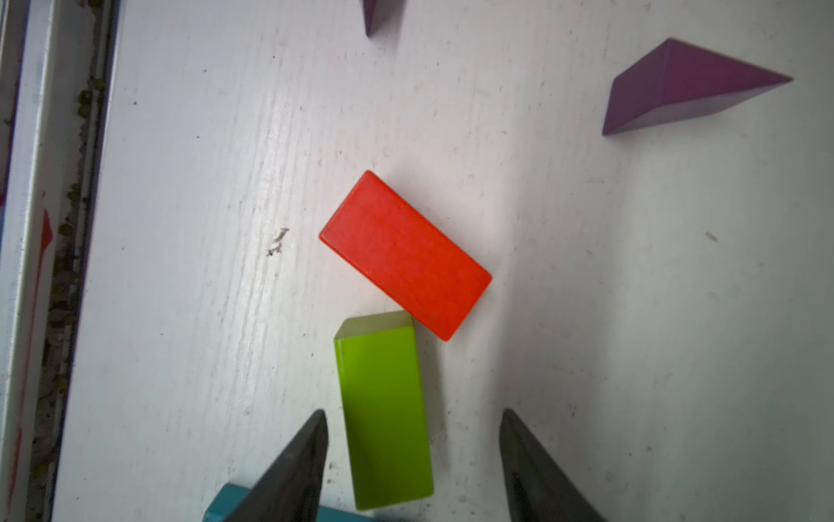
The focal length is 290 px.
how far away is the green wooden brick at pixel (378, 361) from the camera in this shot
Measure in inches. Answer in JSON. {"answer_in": 4.2}
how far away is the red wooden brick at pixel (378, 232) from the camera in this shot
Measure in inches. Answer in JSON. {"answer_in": 4.1}
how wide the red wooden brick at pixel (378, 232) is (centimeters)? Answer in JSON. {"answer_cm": 2.8}
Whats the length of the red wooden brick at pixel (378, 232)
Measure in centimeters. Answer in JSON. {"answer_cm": 5.9}
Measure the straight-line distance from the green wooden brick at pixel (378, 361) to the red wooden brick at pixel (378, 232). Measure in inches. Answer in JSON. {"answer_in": 1.7}
